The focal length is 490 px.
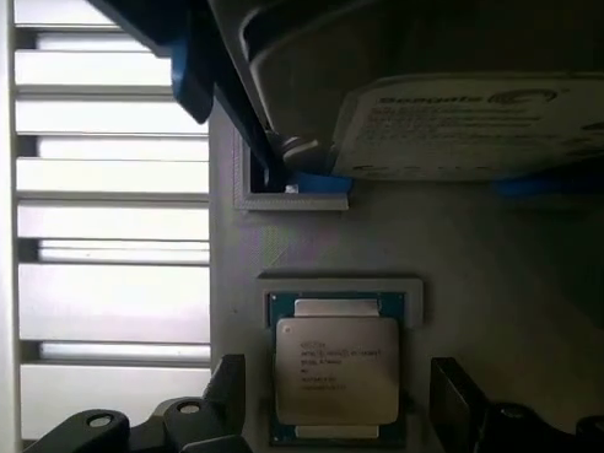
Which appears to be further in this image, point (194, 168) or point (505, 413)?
point (194, 168)

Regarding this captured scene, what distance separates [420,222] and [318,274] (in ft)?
0.134

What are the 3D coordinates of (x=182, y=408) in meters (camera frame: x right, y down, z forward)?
(-0.027, 0.041, 0.107)

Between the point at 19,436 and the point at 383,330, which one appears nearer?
the point at 383,330

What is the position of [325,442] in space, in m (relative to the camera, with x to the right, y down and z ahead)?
(0.008, 0.076, 0.168)

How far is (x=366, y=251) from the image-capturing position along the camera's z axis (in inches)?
6.82

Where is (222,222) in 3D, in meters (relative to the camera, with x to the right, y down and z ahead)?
(-0.029, -0.001, 0.175)

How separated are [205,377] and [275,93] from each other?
14.9 centimetres

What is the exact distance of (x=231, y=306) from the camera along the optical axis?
0.175 meters

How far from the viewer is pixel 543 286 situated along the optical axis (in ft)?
0.568

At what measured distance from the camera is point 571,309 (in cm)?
17.3

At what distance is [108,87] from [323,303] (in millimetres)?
113

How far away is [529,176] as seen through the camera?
160mm

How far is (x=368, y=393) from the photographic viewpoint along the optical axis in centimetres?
16.2

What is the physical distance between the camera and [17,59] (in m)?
0.180

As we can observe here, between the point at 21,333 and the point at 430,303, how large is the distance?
15.6 cm

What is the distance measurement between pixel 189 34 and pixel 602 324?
18.2 centimetres

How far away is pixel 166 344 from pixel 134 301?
21mm

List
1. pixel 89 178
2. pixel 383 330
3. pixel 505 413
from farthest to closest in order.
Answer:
pixel 89 178, pixel 383 330, pixel 505 413

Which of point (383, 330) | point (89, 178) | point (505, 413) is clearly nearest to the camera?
point (505, 413)

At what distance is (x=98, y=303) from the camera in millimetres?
184

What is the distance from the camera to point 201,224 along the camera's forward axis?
7.13 inches
